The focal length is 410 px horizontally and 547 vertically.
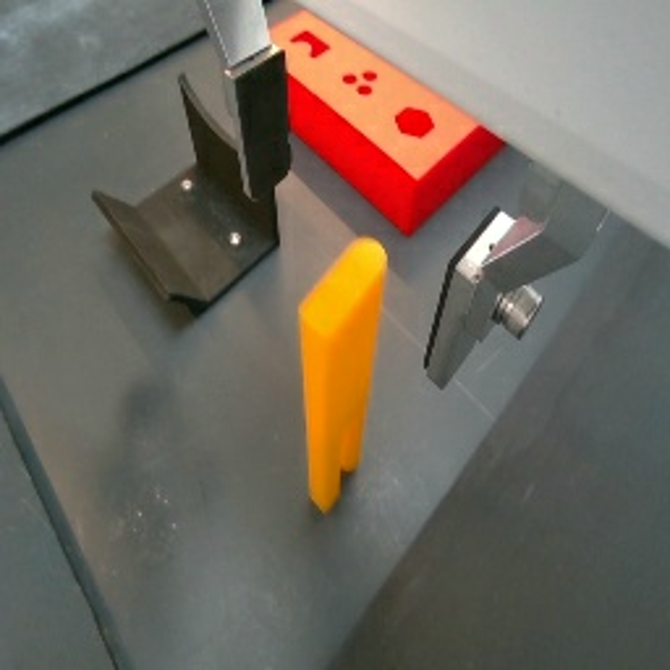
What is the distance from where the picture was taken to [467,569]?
0.211 m

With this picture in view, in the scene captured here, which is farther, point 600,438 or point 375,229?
point 375,229

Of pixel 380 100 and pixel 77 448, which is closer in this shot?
pixel 77 448

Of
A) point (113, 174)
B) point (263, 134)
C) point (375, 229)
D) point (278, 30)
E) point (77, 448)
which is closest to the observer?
point (263, 134)

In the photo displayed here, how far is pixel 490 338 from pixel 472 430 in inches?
2.56

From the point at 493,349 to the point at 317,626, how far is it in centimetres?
19.9

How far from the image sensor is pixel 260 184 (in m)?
0.167

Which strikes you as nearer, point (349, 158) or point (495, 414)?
point (495, 414)

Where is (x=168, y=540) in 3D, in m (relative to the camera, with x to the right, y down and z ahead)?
(-0.100, 0.097, 0.256)

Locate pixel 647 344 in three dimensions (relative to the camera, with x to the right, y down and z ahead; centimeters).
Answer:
(19.6, 0.4, 24.8)

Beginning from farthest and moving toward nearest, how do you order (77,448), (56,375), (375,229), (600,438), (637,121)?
1. (375,229)
2. (56,375)
3. (77,448)
4. (600,438)
5. (637,121)

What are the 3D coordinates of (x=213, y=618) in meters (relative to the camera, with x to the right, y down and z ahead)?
(-0.067, 0.125, 0.237)

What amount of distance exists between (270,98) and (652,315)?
266mm

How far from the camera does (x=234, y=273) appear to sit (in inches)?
13.52

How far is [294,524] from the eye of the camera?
0.855 feet

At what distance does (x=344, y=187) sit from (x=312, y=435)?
9.92 inches

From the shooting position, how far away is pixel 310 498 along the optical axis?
0.266 metres

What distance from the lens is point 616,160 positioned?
6.2 cm

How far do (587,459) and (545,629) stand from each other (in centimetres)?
7.9

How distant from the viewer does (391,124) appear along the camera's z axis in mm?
361

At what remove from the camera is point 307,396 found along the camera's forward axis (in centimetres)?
17.7

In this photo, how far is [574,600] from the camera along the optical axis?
6.67 inches

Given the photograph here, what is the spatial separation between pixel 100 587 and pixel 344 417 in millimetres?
173
